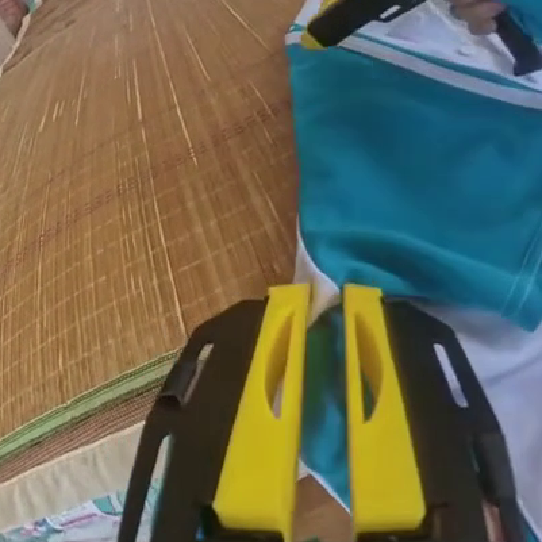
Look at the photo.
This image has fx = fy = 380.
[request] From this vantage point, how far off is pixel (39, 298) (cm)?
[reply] 31.1 cm.
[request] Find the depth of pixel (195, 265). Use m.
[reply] 0.269 m.
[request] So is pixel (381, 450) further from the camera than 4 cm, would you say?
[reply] Yes.
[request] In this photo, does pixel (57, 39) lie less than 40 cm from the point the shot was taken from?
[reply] No.
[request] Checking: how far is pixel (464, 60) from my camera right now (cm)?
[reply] 27.3 cm.
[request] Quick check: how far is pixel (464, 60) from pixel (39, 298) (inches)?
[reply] 16.7 in.
